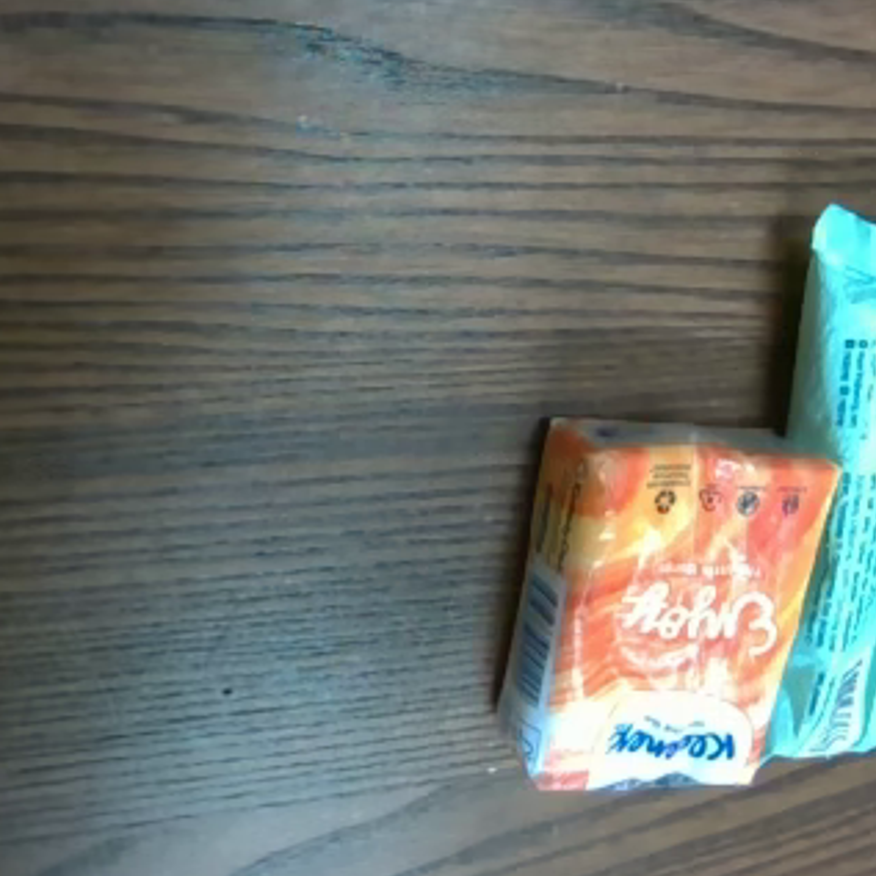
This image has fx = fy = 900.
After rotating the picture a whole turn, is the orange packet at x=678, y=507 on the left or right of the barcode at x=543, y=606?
Right
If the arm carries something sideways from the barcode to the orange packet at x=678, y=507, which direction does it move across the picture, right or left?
Right
